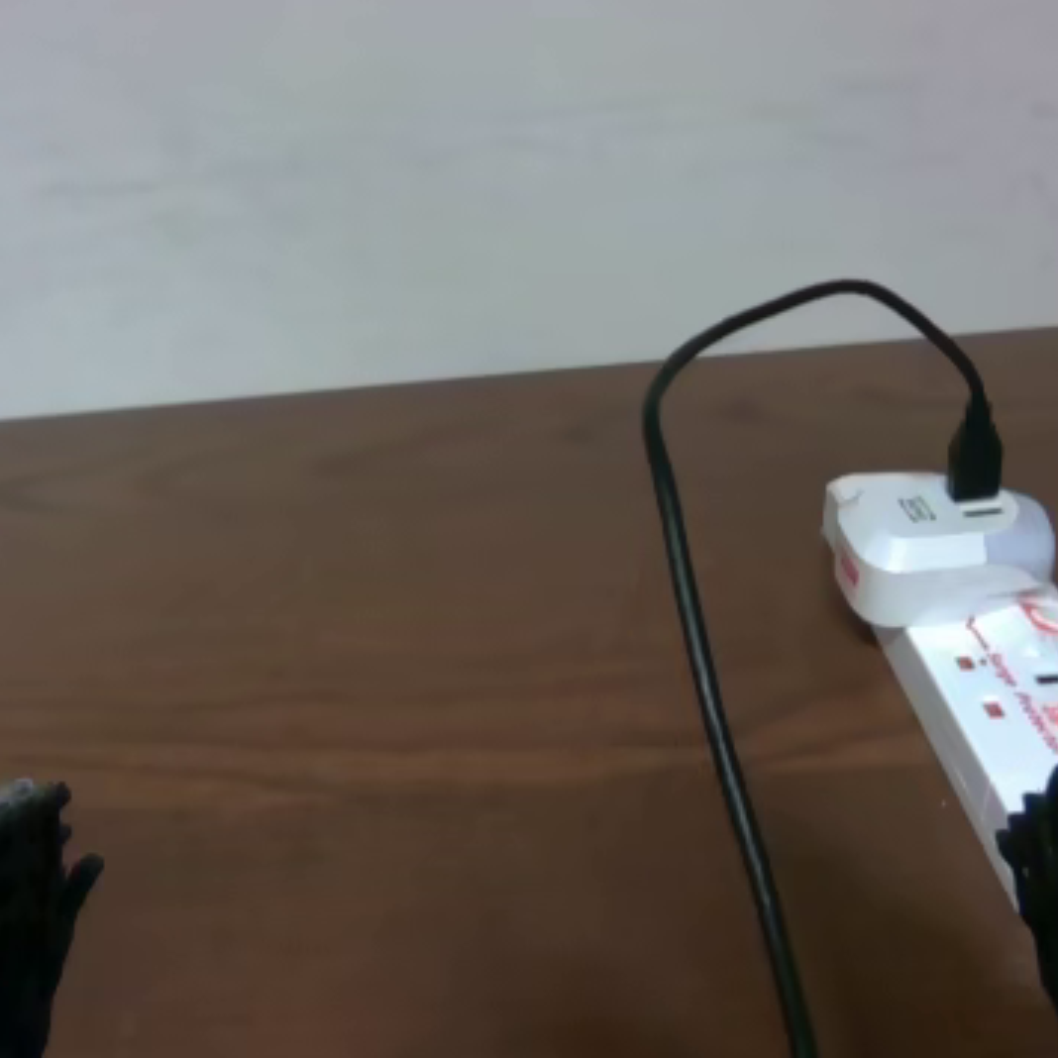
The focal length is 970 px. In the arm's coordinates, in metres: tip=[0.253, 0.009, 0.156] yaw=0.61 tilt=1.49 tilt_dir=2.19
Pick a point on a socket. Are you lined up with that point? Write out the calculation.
Socket: at (1041, 679)
Where the gripper would land if it went straight down: below the picture
Offset right in the picture: about 0.147 m
Offset up in the picture: about 0.175 m
Picture right, in the arm's axes = (cos(yaw), sin(yaw)) = (cos(0.61), sin(0.61)) = (0.820, 0.573)
Picture up, in the arm's axes = (-sin(yaw), cos(yaw)) = (-0.573, 0.820)
Move = offset right * picture right + offset up * picture up = 0.147 * (0.820, 0.573) + 0.175 * (-0.573, 0.820) = (0.020, 0.228) m
Target = tip + move = (0.253, 0.009) + (0.020, 0.228) = (0.273, 0.237) m
Length of the move = sqrt(0.020^2 + 0.228^2) = 0.229 m
Lined up (within 0.02 m)? 0.229 >= 0.02, so no
